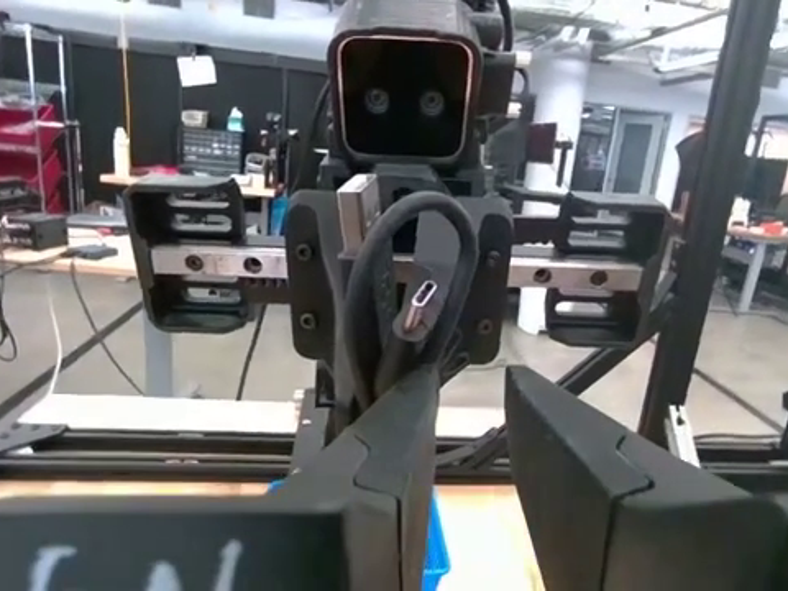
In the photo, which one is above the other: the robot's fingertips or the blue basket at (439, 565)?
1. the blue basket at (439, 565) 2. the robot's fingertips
2
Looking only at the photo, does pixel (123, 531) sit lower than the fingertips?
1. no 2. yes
2
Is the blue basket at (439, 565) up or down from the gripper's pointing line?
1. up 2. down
2
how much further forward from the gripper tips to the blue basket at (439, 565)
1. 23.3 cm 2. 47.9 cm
1
